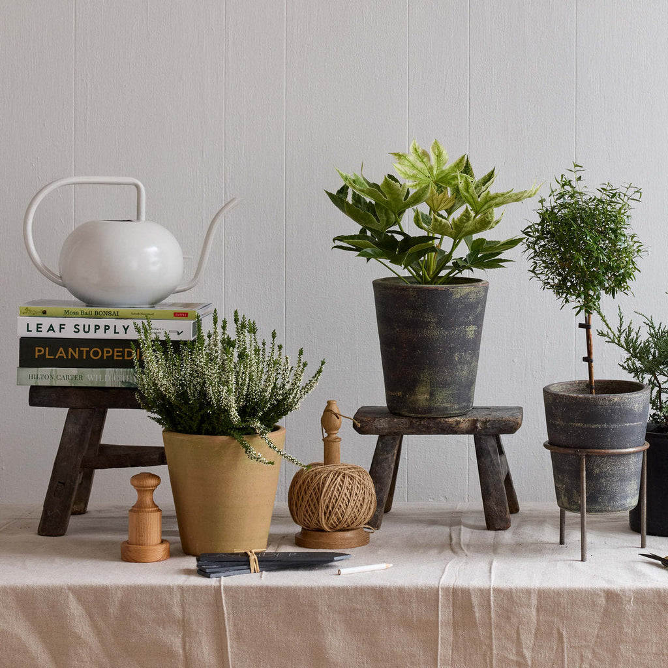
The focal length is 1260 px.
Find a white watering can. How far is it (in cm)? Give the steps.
Location: (119, 252)
Edge pixels: (23, 239), (203, 265)
Apparent size = sqrt((203 - 23)**2 + (265 - 239)**2) = 182 px
Real size ~ 24.9 cm
Depth = focal length * real size / apparent size = 1260 * 24.9 / 182 = 172.4 cm
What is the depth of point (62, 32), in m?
1.955
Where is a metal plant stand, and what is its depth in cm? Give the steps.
Location: (583, 489)
Edge pixels: (586, 560), (606, 449)
Apparent size = sqrt((606 - 586)**2 + (560 - 449)**2) = 113 px
Real size ~ 14.6 cm
Depth = focal length * real size / apparent size = 1260 * 14.6 / 113 = 162.8 cm
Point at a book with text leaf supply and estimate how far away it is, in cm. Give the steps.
Location: (104, 327)
Edge pixels: (17, 327), (205, 327)
Apparent size = 205 - 17 = 188 px
Real size ~ 25.8 cm
Depth = focal length * real size / apparent size = 1260 * 25.8 / 188 = 172.9 cm
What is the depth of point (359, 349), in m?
1.986
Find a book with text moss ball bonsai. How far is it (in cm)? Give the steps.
Location: (115, 310)
Edge pixels: (19, 308), (212, 311)
Apparent size = sqrt((212 - 19)**2 + (311 - 308)**2) = 193 px
Real size ~ 26.5 cm
Depth = focal length * real size / apparent size = 1260 * 26.5 / 193 = 173.0 cm
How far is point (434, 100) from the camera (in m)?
1.948
